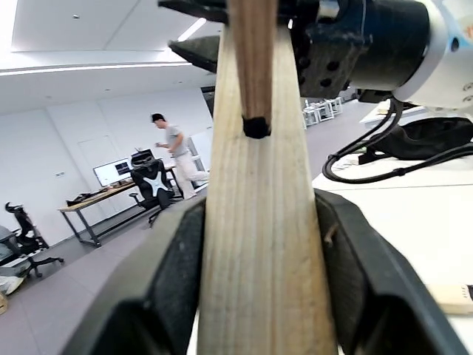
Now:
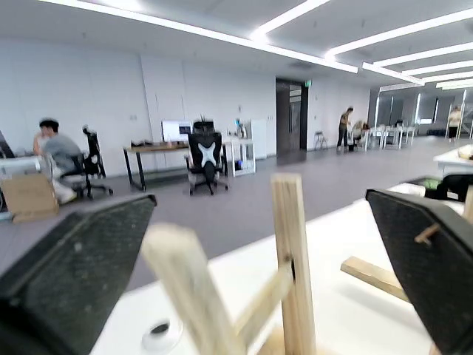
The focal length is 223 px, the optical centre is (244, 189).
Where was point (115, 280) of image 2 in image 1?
on the gripper
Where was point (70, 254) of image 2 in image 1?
on the gripper
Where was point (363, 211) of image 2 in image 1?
hidden
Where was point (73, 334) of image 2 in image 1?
on the gripper
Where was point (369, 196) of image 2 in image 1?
on the gripper
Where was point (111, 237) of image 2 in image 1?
on the gripper
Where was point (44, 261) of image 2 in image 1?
on the gripper
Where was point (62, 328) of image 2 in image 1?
on the gripper
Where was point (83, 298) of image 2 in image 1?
on the gripper
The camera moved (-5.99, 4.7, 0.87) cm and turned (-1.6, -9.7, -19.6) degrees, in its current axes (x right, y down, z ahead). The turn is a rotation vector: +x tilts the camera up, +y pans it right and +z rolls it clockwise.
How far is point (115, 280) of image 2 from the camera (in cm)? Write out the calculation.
In image 1: it moves with the camera, so can't triangulate
Depth ≈ 6.8 cm
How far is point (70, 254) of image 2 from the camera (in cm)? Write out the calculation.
In image 1: it moves with the camera, so can't triangulate
Depth ≈ 5.2 cm
